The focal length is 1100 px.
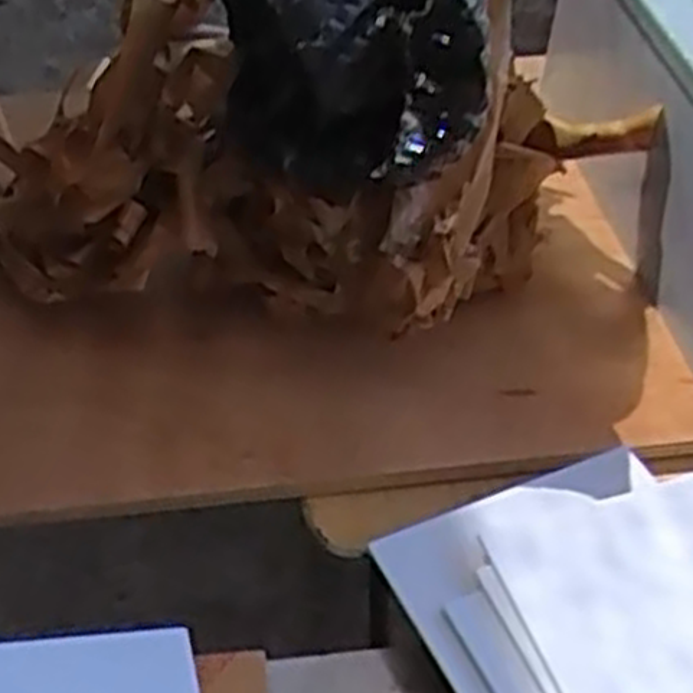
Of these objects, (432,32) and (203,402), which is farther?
(203,402)

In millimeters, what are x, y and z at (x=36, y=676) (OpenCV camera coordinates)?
(-177, 189, 619)

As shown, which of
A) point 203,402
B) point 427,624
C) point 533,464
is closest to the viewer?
point 427,624

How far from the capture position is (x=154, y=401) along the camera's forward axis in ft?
2.853

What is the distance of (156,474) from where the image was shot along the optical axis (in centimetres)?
80.0

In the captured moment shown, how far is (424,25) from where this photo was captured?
72.0 centimetres

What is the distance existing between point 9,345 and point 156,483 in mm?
209

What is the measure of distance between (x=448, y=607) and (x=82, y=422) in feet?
1.091

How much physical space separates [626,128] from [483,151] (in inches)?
5.64

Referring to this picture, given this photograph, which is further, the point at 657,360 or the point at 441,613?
the point at 657,360

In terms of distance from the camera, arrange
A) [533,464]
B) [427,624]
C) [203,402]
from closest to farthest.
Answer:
[427,624] < [533,464] < [203,402]

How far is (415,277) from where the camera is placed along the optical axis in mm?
754

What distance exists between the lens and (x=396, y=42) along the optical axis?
0.745 m

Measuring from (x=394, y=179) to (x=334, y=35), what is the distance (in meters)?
0.103

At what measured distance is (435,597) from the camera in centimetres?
68.2

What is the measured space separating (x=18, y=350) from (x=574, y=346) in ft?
1.483

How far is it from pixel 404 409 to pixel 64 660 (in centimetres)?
33.6

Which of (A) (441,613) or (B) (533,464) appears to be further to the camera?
(B) (533,464)

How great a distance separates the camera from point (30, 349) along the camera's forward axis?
90.1cm

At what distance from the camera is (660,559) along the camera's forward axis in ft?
2.253

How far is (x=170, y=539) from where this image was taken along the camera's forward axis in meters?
1.685

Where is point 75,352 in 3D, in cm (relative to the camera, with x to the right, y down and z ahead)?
(-22.6, 0.5, 90.4)

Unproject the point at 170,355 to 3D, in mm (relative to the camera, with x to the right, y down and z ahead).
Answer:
(-145, 7, 898)
